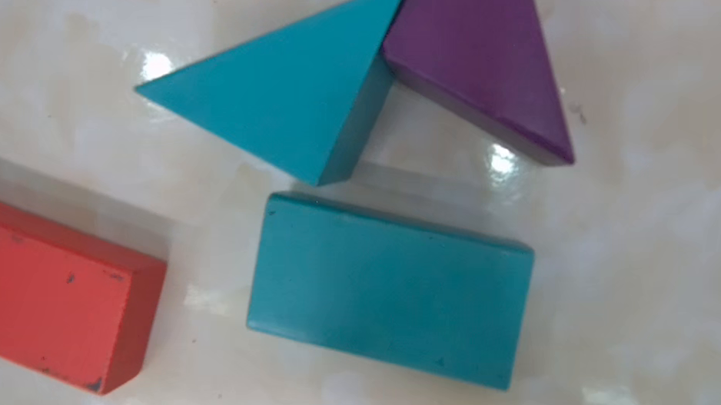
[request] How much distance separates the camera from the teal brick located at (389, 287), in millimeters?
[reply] 114 mm
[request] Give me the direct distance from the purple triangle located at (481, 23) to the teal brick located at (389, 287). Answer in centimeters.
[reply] 5.5 cm
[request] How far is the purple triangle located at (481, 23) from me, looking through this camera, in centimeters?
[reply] 9.6 cm
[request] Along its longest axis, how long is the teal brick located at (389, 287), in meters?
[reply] 0.060 m
